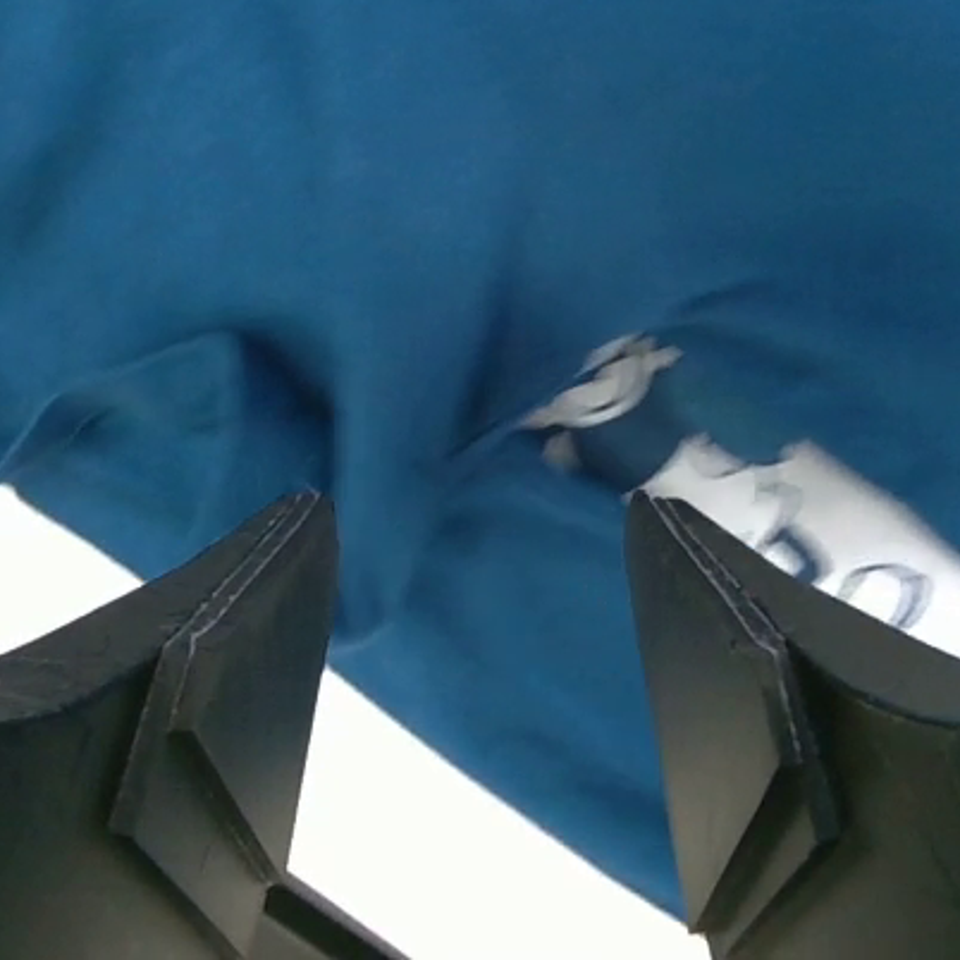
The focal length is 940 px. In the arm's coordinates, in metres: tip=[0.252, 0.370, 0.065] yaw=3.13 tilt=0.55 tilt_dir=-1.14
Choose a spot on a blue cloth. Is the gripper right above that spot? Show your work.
Blue cloth: pixel (235, 158)
Spot straight below the gripper: (511, 417)
Error right in the picture: about -0.062 m
Error up in the picture: about 0.044 m
Picture right, in the arm's axes = (cos(yaw), sin(yaw)) = (cos(3.13), sin(3.13)) = (-1.000, 0.012)
Picture up, in the arm's axes = (-sin(yaw), cos(yaw)) = (-0.012, -1.000)
Move = error right * picture right + error up * picture up = -0.062 * (-1.000, 0.012) + 0.044 * (-0.012, -1.000) = (0.061, -0.045) m
Goal = tip + move = (0.252, 0.370) + (0.061, -0.045) = (0.313, 0.325) m
Length of the move = sqrt(0.061^2 + (-0.045)^2) = 0.076 m
Lined up (within 0.02 m)? 0.076 >= 0.02, so no
